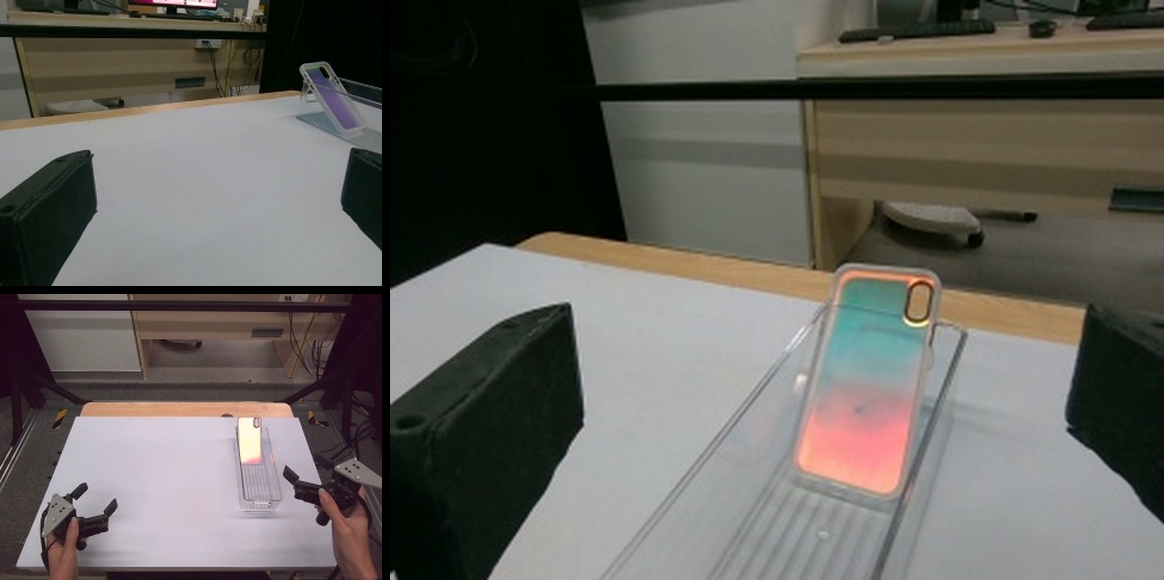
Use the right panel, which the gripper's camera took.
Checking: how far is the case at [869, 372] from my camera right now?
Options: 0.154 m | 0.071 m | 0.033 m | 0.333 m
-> 0.333 m
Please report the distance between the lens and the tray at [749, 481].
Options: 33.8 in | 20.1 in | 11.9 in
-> 11.9 in
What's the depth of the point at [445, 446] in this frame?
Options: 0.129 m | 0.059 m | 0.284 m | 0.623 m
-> 0.059 m
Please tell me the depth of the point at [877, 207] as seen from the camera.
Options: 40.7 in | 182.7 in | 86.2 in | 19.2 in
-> 86.2 in
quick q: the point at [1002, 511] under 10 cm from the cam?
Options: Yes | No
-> No
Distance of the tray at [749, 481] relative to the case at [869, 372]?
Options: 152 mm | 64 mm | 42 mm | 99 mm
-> 99 mm
